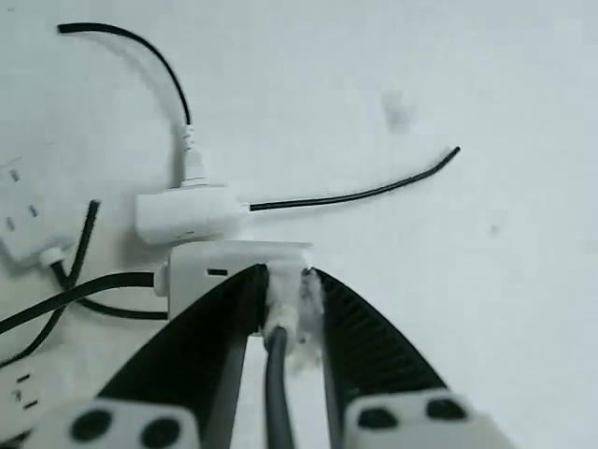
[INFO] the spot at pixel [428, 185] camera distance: 249 millimetres
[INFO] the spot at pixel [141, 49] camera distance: 264 millimetres
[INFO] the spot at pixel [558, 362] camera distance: 225 millimetres
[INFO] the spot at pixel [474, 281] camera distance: 235 millimetres
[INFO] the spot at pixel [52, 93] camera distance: 254 millimetres
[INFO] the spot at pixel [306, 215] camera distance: 241 millimetres
